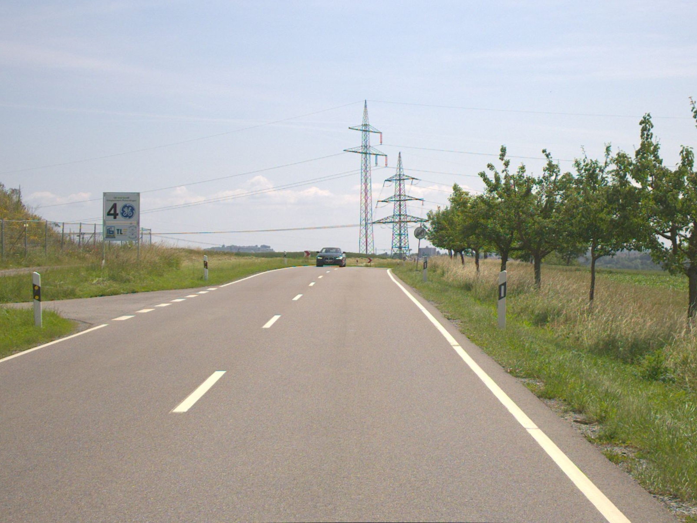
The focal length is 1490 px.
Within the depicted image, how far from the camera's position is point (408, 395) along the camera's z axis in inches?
590

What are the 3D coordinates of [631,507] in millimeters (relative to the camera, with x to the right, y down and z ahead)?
(1659, 1433, 8727)

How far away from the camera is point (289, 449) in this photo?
10.9 metres

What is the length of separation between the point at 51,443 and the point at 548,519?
456 centimetres

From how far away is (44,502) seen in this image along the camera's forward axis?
345 inches

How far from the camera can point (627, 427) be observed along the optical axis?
12.0m

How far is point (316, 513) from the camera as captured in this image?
839cm

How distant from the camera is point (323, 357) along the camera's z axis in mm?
19561

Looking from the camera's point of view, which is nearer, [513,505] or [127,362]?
[513,505]

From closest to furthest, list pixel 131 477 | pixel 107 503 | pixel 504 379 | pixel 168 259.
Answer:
pixel 107 503 < pixel 131 477 < pixel 504 379 < pixel 168 259

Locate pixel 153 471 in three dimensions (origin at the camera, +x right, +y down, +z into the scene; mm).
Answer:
(-1281, 1374, 9845)

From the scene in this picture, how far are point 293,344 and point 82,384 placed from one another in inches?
230

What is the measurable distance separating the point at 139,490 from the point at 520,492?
2.35 metres

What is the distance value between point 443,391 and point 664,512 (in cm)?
692

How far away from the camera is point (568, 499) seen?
352 inches

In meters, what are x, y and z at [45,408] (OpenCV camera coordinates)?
(-2.78, 1.34, 13.78)

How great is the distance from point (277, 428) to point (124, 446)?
5.30ft

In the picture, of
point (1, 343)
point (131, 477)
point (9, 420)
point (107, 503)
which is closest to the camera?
point (107, 503)

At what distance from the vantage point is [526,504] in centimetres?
876

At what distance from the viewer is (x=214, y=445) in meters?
11.2

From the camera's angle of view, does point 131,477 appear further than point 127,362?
No

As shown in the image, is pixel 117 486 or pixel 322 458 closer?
pixel 117 486

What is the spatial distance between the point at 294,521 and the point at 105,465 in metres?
2.46
